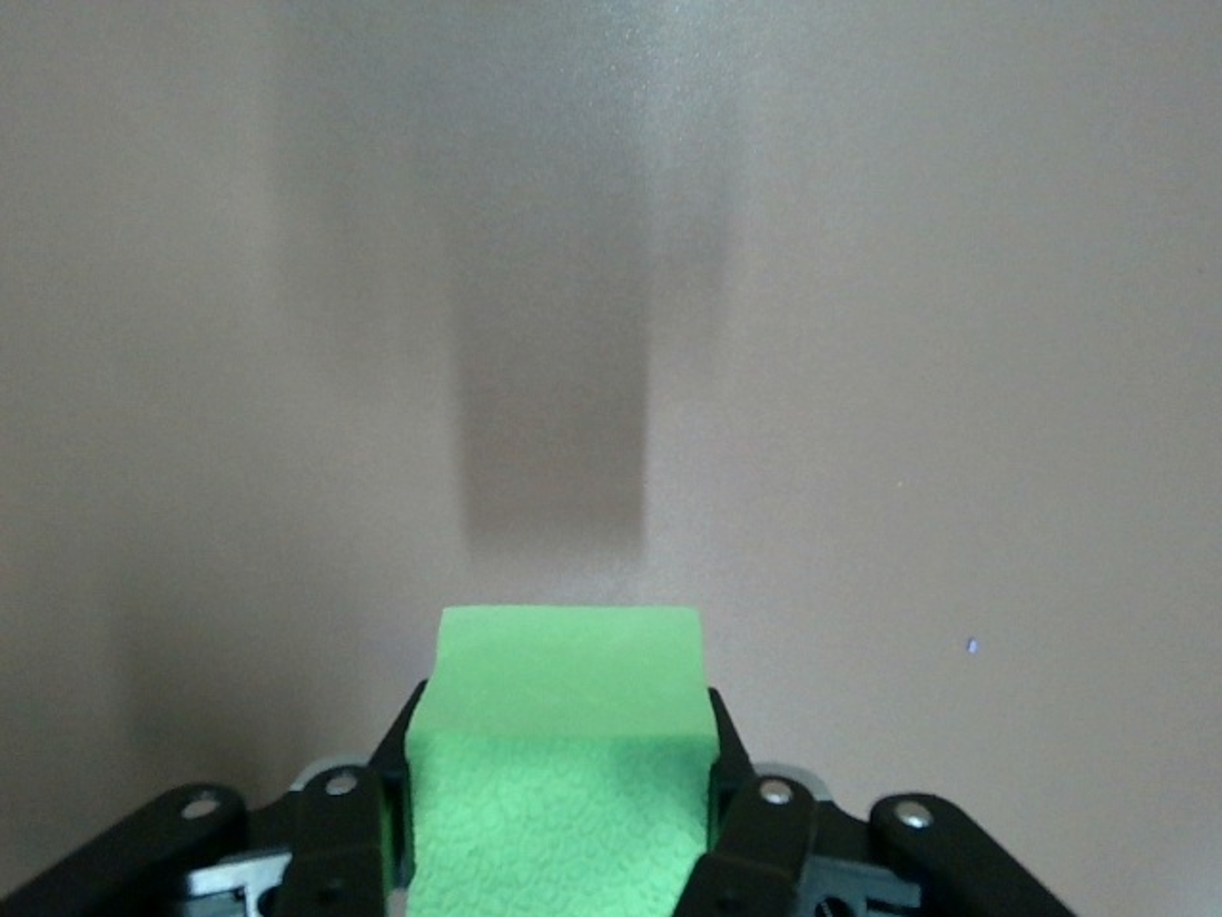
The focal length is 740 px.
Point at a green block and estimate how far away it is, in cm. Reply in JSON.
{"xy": [558, 765], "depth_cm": 12.4}
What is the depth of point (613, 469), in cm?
26.3
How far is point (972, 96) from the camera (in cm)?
24.2
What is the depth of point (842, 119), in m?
0.241
